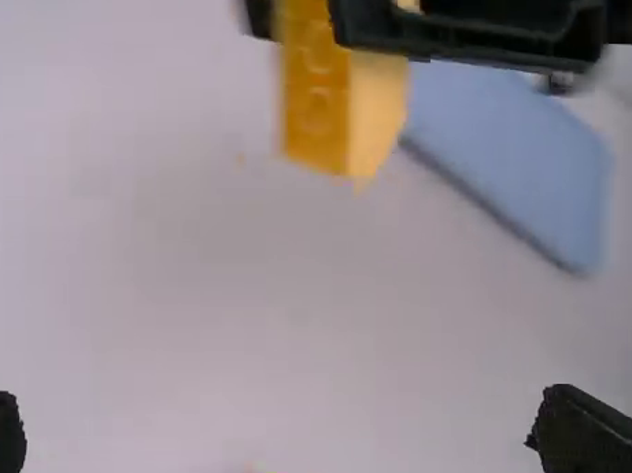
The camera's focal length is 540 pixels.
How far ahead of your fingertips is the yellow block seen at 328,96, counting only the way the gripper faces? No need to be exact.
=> About 7 centimeters.
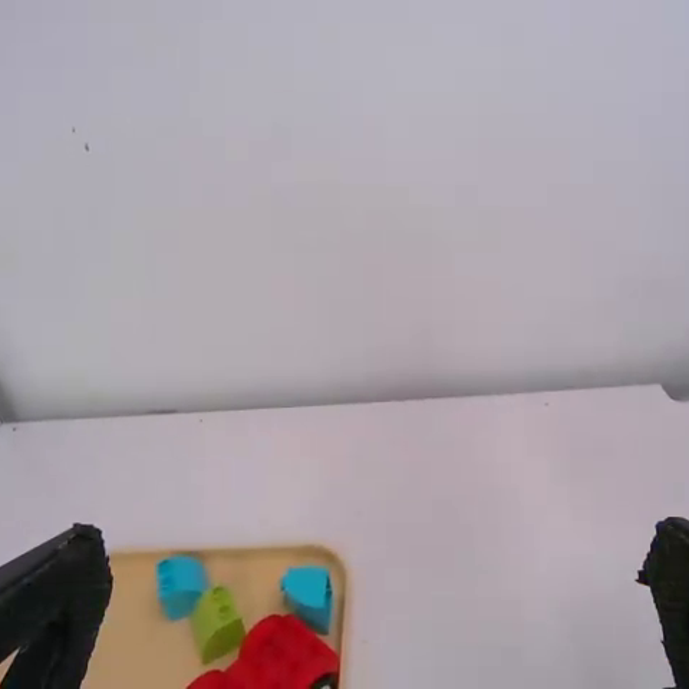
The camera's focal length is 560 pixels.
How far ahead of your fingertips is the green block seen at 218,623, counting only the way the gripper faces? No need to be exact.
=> About 18 centimeters.
